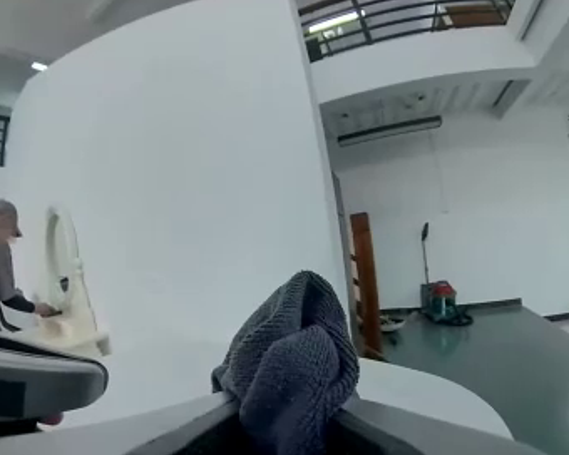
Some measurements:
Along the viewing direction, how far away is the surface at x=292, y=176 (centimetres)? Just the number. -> 73.9
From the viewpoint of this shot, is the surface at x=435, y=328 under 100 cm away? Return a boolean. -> False
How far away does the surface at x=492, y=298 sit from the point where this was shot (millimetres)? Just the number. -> 2575
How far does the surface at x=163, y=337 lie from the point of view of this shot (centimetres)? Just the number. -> 93.1
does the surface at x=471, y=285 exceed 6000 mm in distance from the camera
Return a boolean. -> False
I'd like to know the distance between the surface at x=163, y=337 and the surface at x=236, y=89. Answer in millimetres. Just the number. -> 993
